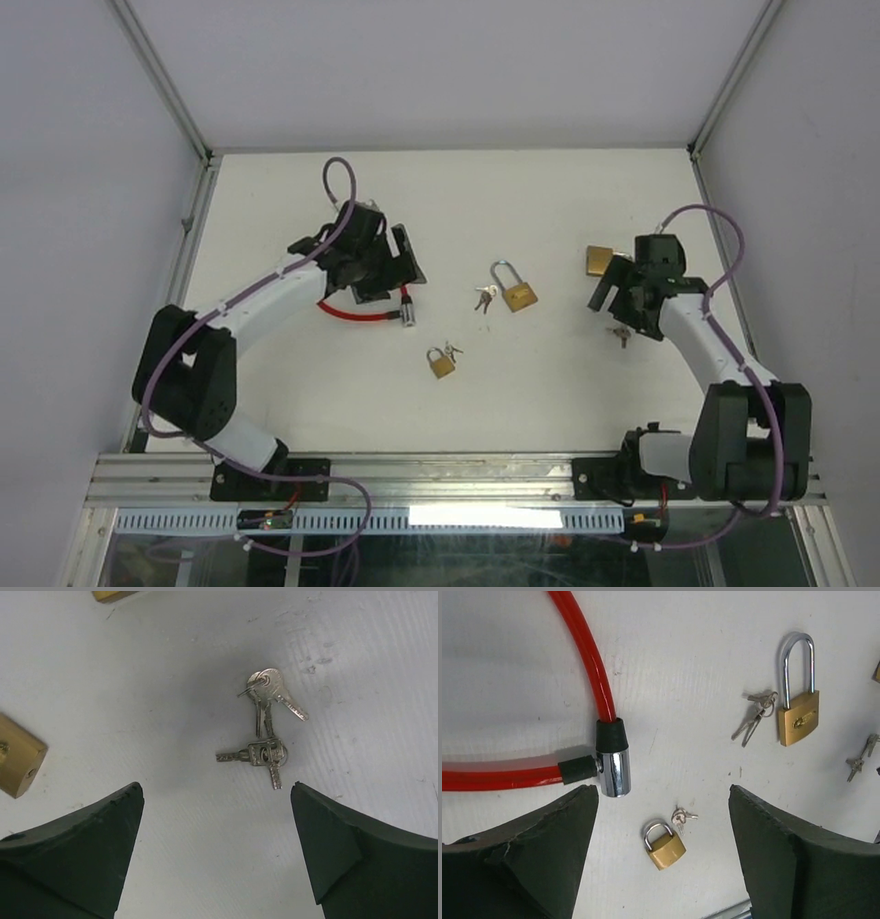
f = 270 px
Query: What distance lies between the small brass padlock at (x=664, y=846) and the tips of the gripper? Measure in meters. A rough figure will do.
Result: About 0.14 meters
